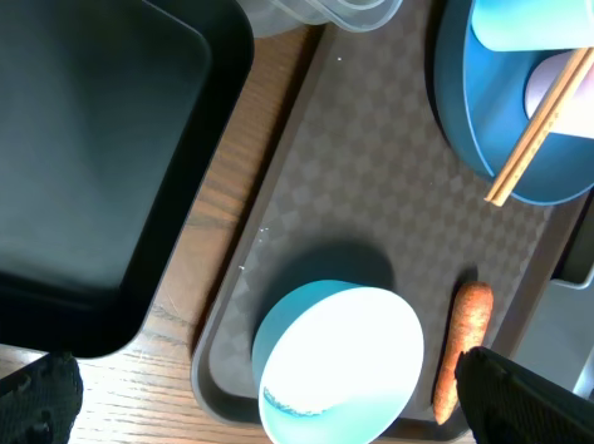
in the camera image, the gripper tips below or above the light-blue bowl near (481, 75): Below
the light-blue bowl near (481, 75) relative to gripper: 16.0 centimetres to the right, 4.1 centimetres up and 24.8 centimetres forward
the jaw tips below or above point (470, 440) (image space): Above
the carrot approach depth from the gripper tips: 19.6 centimetres
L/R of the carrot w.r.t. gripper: Right
